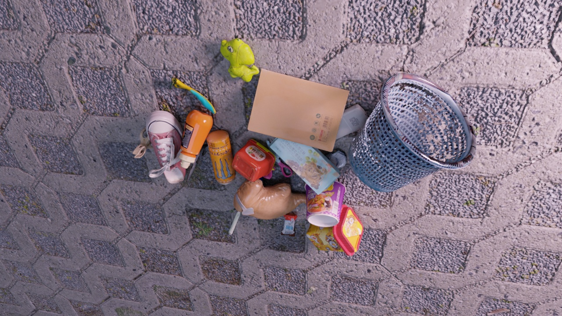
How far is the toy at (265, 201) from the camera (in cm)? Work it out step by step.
Edges: (235, 194), (305, 202)
Real size parallel to the image plane ~ 19.7 cm
Apparent size = sqrt((305 - 235)**2 + (202 - 194)**2) = 70 px
Focal length ~ 400 px
Depth = focal length * real size / apparent size = 400 * 19.7 / 70 = 112.6 cm
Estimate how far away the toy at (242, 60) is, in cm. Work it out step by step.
Edges: (231, 39), (248, 82)
Real size parallel to the image plane ~ 10.2 cm
Apparent size = sqrt((248 - 231)**2 + (82 - 39)**2) = 46 px
Depth = focal length * real size / apparent size = 400 * 10.2 / 46 = 88.7 cm
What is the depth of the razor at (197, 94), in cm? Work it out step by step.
Edges: (171, 79), (216, 111)
Real size parallel to the image plane ~ 13.3 cm
Apparent size = sqrt((216 - 171)**2 + (111 - 79)**2) = 55 px
Depth = focal length * real size / apparent size = 400 * 13.3 / 55 = 96.7 cm
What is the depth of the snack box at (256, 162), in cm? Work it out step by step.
Edges: (239, 149), (270, 173)
Real size parallel to the image plane ~ 9.9 cm
Apparent size = sqrt((270 - 239)**2 + (173 - 149)**2) = 39 px
Depth = focal length * real size / apparent size = 400 * 9.9 / 39 = 101.5 cm
